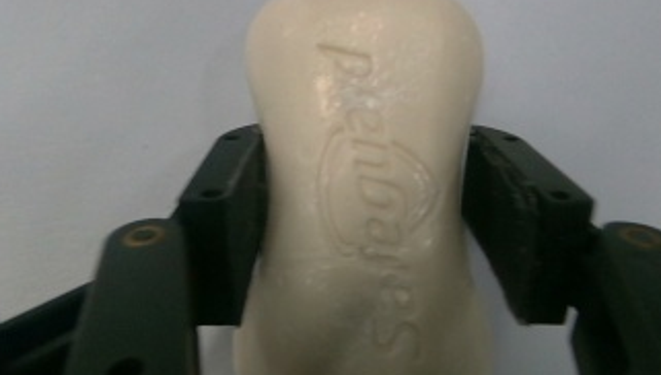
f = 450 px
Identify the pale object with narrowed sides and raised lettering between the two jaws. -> A bar of soap
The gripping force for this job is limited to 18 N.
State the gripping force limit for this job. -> 18 N
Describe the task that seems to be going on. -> A gripper is grasping or releasing a bar of soap on a pale surface.
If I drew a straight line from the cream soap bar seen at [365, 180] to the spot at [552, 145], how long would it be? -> Approx. 6.2 centimeters
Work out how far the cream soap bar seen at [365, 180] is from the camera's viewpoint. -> Approx. 8.1 centimeters
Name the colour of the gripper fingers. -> Black
